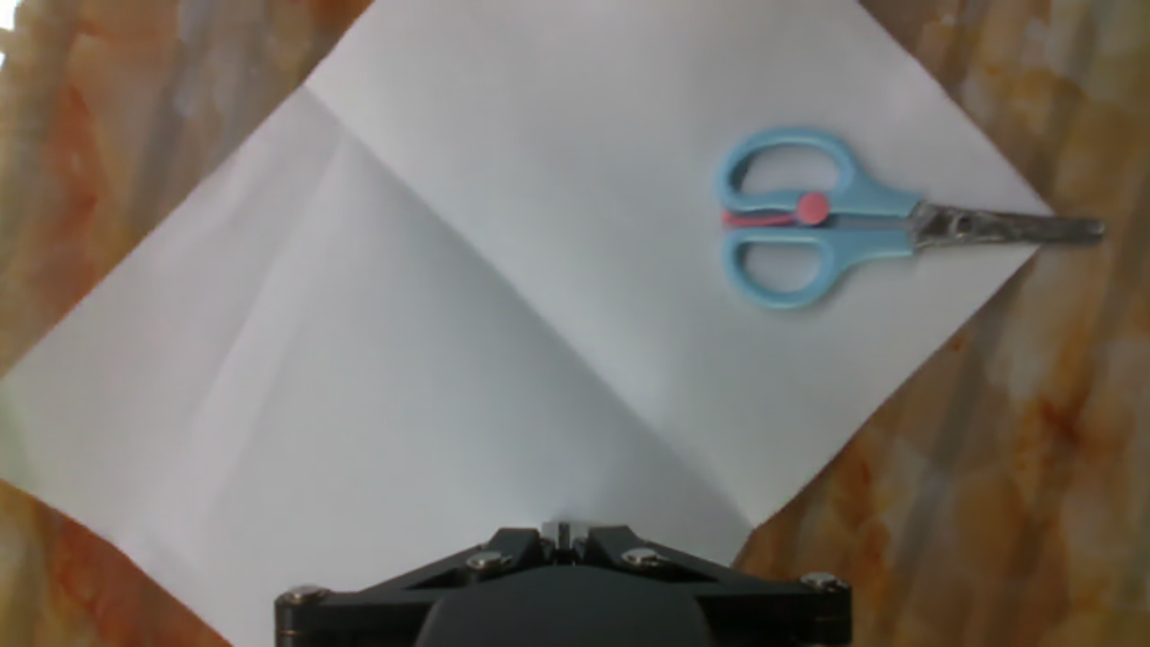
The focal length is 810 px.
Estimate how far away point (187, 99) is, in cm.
25.4
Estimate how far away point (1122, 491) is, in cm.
27.8
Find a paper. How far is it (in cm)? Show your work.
Location: (424, 347)
Endpoints: (288, 102), (739, 546)
Size in pixels = √((739 - 288)² + (546 - 102)²) = 633 px
Physical size ≈ 20.3 cm
Distance = focal length · physical size / size in pixels = 810 · 20.3 / 633 = 26.0 cm
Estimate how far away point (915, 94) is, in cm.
26.5
